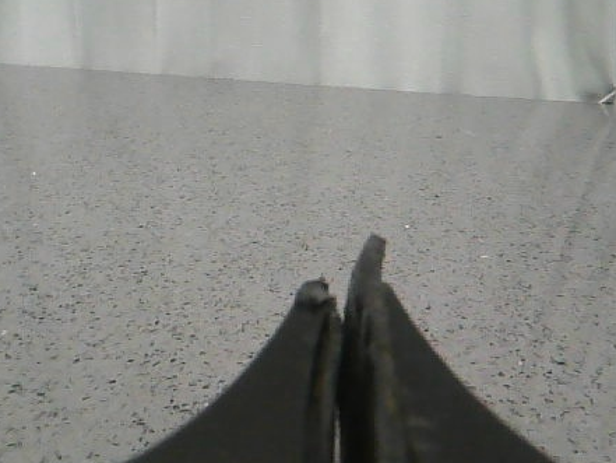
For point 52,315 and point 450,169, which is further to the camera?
point 450,169

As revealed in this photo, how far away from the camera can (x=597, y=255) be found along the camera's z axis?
393mm

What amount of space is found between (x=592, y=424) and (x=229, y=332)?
15.2 centimetres

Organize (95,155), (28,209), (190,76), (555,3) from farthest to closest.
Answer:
(190,76)
(555,3)
(95,155)
(28,209)

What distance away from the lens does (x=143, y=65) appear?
78.9 cm

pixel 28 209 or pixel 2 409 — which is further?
pixel 28 209

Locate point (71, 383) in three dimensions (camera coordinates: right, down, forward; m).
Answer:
(-0.089, 0.057, 0.274)

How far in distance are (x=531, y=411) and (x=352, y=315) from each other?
0.172 metres

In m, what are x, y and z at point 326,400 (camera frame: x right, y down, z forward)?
(0.002, 0.021, 0.090)

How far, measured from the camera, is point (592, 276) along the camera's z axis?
0.369m

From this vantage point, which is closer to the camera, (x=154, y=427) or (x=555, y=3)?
(x=154, y=427)

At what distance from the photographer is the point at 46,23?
2.554 ft

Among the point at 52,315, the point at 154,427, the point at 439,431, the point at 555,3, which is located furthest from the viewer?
the point at 555,3

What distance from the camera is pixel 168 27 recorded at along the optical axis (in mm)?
765

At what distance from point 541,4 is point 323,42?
247mm

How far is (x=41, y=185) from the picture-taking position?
1.514ft

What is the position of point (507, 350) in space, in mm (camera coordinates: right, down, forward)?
(88, 52, 301)

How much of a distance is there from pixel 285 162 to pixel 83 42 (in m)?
0.386

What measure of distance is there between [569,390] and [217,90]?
550 millimetres

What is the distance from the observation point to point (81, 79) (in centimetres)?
75.0

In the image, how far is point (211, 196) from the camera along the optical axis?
45.5cm

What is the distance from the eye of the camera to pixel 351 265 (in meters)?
0.370

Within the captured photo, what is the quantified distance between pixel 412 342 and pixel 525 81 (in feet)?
2.427
